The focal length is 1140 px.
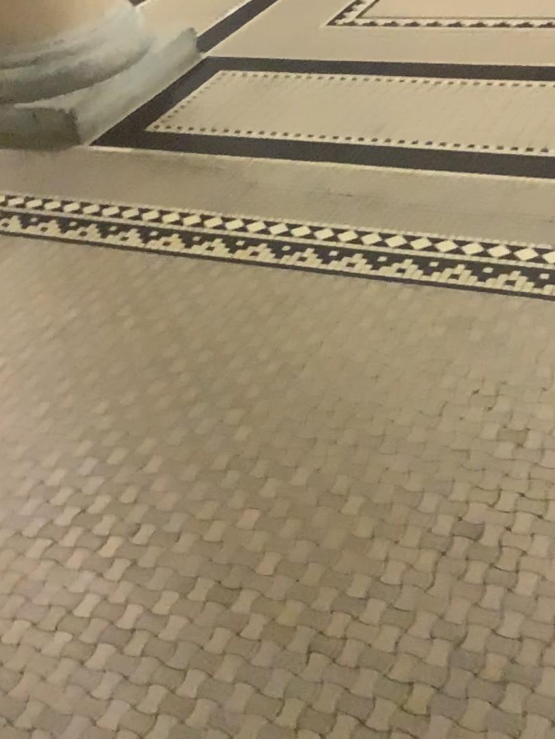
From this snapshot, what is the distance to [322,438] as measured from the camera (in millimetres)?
2049

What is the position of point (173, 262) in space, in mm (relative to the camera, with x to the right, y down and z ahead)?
(-245, -250, 2676)

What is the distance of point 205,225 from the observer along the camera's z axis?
2.79m

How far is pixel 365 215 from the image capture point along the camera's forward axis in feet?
8.90

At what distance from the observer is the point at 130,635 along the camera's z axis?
1.76 metres

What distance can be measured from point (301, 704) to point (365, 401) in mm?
660

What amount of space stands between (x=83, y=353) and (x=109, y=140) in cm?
114

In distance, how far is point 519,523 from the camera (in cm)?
180

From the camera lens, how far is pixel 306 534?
1.87 metres

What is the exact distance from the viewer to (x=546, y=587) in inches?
66.5

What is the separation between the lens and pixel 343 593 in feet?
5.75

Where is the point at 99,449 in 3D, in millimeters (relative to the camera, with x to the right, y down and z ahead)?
(-326, 143, 2128)

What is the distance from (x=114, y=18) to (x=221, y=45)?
1.32 feet

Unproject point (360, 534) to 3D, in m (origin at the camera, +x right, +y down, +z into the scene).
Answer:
(0.13, 0.26, 1.85)

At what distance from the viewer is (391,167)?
2903 millimetres
